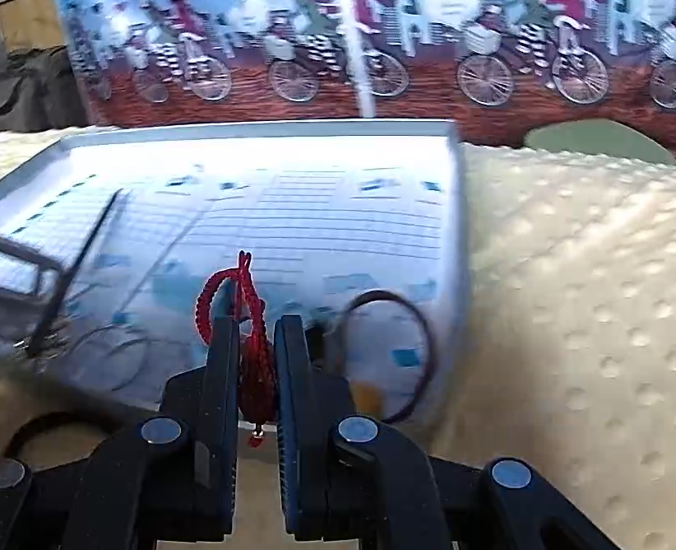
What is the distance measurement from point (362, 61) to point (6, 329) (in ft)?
2.551

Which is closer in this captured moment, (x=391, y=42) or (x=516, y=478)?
(x=516, y=478)

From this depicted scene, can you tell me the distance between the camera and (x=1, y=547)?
0.045 metres

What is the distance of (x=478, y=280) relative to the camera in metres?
0.241

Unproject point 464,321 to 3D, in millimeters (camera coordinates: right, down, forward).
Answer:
(47, 18, 185)

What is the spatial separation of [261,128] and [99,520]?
13.75 inches

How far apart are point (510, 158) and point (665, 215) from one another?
124 millimetres

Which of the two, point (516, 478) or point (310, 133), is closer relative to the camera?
point (516, 478)

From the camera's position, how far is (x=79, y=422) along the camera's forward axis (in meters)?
0.192

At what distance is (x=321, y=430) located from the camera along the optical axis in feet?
0.271

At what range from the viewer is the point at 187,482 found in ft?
0.224

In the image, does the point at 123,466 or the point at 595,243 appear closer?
the point at 123,466

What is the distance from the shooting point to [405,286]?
251mm

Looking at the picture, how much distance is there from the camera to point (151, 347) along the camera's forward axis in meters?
0.230

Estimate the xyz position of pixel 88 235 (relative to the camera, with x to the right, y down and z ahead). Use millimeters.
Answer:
(-161, -23, 300)

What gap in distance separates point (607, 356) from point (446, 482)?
0.152 meters

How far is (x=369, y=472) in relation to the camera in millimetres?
73
